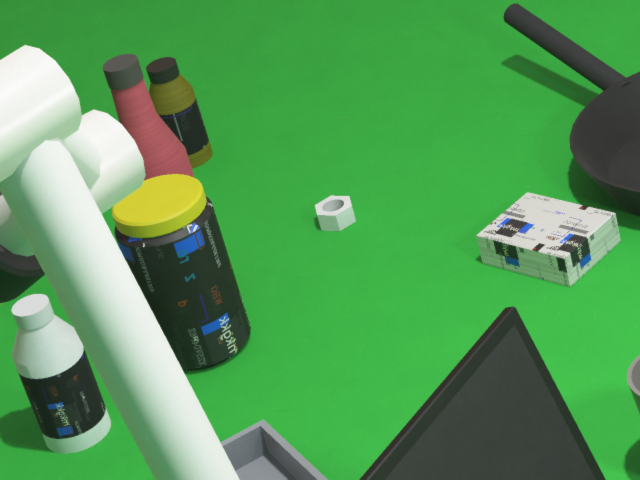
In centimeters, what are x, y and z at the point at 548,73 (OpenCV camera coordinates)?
(22.2, -16.2, 194.1)

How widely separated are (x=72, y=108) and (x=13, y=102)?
0.036 meters

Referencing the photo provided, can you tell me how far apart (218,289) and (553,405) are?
0.405m

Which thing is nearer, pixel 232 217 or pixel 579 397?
pixel 579 397

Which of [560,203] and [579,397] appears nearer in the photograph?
[579,397]

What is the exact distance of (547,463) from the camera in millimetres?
1282

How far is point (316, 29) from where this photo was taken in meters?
2.154

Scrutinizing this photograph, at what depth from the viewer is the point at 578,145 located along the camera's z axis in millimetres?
1732

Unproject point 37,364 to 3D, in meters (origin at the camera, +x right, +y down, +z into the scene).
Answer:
(-0.219, 0.096, 1.547)

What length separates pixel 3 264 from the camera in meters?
1.209

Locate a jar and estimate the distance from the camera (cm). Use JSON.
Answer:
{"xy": [183, 269], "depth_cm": 159.2}

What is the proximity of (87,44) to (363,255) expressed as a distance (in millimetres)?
652

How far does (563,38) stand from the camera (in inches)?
73.24

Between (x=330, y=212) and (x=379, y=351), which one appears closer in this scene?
(x=379, y=351)

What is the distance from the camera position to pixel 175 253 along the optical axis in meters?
1.584

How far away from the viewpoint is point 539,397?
128.4 centimetres

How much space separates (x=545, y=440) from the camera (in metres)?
1.283

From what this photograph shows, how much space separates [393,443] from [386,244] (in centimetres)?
56.8
